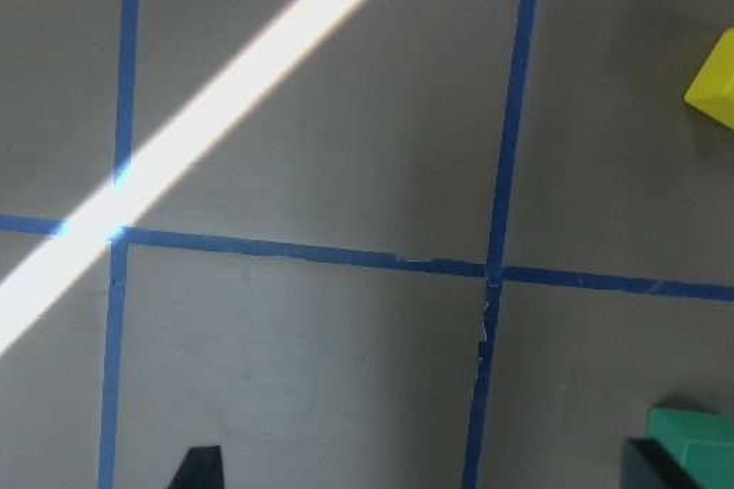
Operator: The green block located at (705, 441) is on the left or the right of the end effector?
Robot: Right.
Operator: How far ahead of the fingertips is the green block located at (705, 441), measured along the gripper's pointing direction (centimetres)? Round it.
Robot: Approximately 22 cm.
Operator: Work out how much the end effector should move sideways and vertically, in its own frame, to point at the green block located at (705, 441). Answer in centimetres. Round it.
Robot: 19 cm right, 10 cm down.
